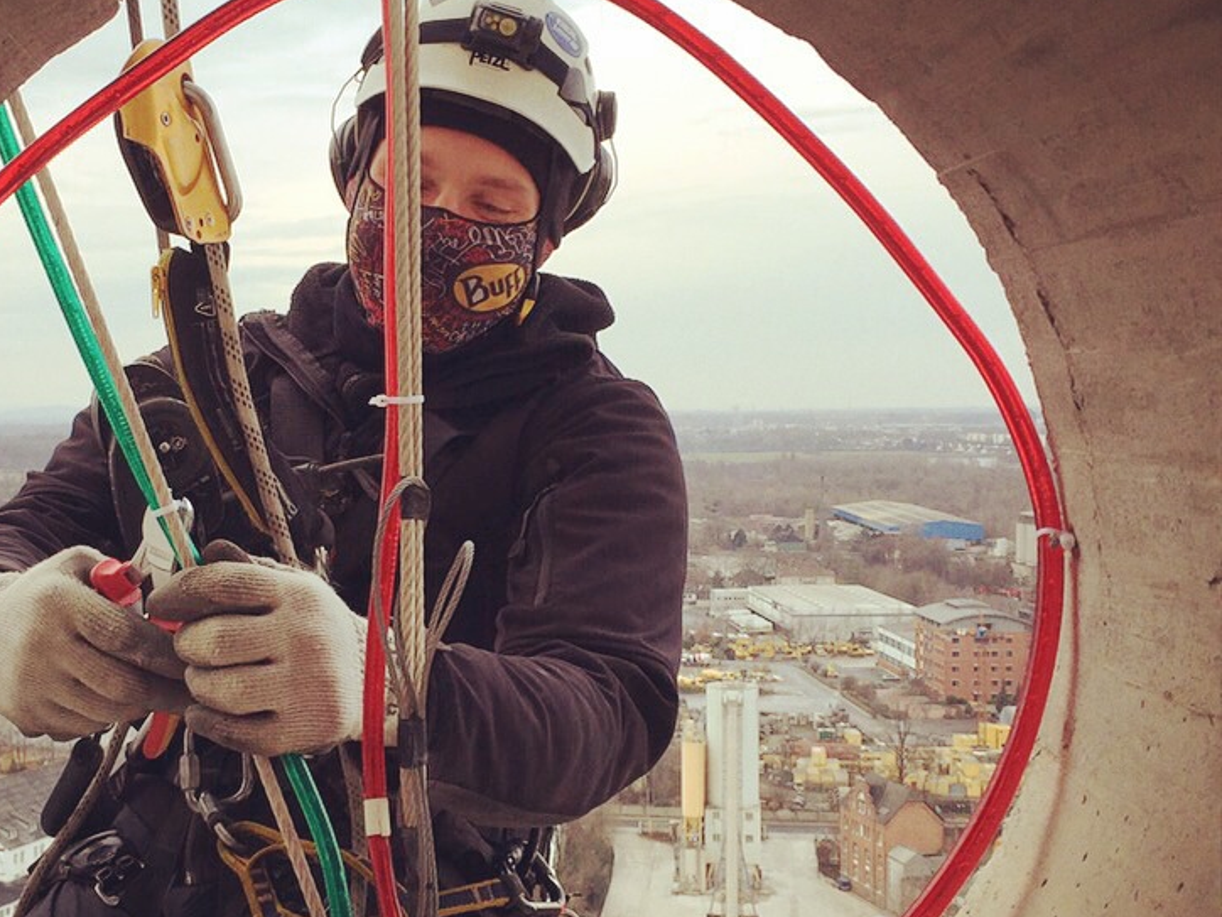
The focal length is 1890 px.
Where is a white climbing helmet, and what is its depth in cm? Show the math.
Position in the image: (505, 86)
Endpoints: (380, 32), (610, 134)
Size in pixels = sqrt((610 - 380)^2 + (134 - 32)^2) = 252 px
Actual size ≈ 23.4 cm
Depth = focal length * actual size / size in pixels = 1890 * 23.4 / 252 = 175.5 cm
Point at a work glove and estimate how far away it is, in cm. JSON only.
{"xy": [59, 651], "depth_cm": 145.4}
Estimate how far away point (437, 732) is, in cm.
148.7
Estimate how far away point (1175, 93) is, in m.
1.072
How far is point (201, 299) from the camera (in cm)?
147.6
